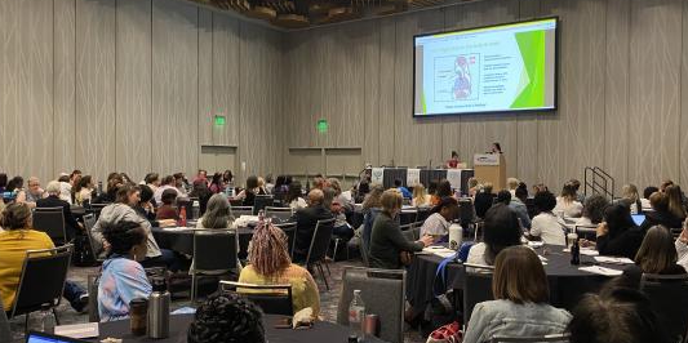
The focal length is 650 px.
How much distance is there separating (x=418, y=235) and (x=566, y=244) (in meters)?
1.55

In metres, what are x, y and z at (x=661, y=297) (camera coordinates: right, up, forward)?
(1.98, -0.79, 4.02)

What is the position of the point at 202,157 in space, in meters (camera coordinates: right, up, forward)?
(-4.17, 0.40, 18.97)

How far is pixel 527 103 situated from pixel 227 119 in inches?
348

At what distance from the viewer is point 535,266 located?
2.98 meters

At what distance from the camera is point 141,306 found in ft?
9.39

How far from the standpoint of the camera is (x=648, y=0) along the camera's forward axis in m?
15.3

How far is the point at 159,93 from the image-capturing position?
692 inches

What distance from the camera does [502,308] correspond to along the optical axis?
2.94 metres

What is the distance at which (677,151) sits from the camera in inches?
589

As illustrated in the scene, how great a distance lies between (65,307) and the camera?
6906 millimetres

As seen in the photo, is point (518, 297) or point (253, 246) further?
point (253, 246)

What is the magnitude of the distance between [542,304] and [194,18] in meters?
17.3

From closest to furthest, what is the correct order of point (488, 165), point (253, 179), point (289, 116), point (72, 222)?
point (72, 222), point (253, 179), point (488, 165), point (289, 116)

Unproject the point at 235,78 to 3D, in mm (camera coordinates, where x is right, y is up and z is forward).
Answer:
(-3343, 2886, 19928)

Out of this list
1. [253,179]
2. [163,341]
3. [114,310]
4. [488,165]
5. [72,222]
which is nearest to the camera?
[163,341]

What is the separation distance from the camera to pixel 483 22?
1765 cm

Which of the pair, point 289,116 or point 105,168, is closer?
point 105,168

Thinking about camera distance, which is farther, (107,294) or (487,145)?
(487,145)

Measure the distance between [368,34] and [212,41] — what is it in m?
4.73

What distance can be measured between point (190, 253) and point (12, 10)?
10148 millimetres

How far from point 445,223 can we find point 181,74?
13401 mm

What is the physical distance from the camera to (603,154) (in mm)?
15951
